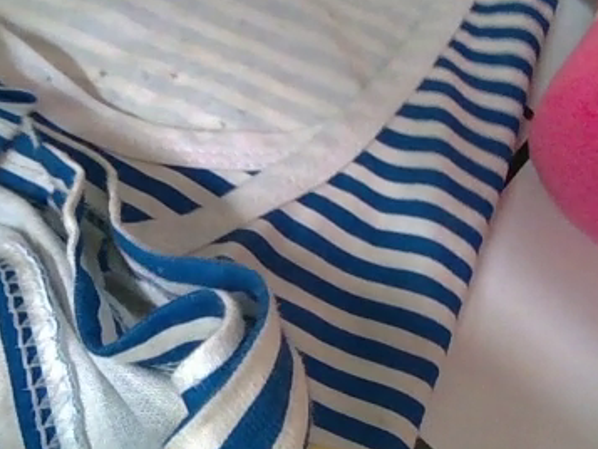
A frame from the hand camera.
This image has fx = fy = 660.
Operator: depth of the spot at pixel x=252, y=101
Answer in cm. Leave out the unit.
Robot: 18.2
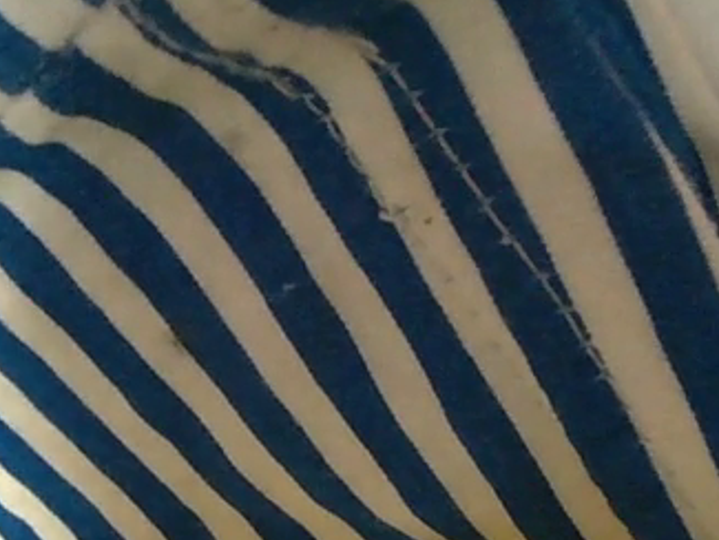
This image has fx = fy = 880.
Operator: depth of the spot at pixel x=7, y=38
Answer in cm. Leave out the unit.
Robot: 7.4
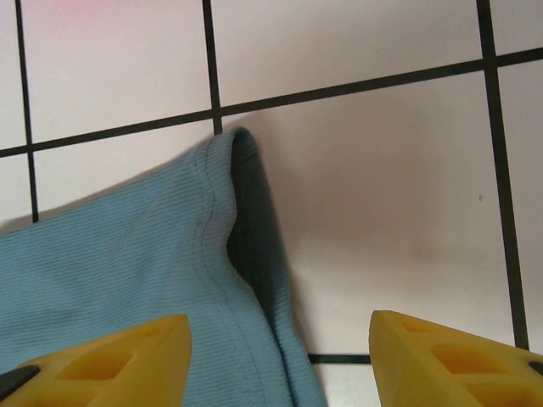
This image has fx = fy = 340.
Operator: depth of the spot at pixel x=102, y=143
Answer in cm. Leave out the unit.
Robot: 15.1
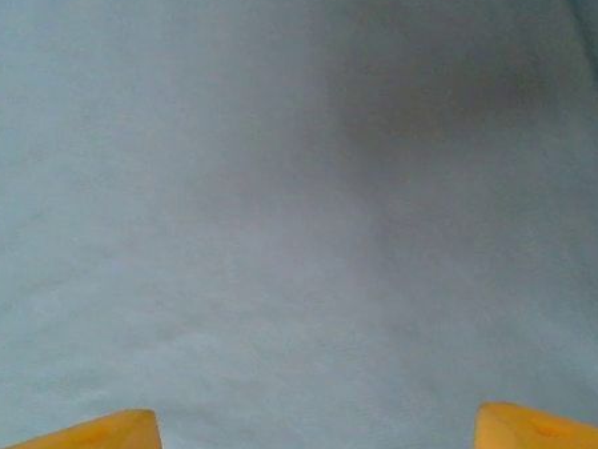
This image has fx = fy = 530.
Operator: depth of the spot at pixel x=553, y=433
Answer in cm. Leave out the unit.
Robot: 7.6
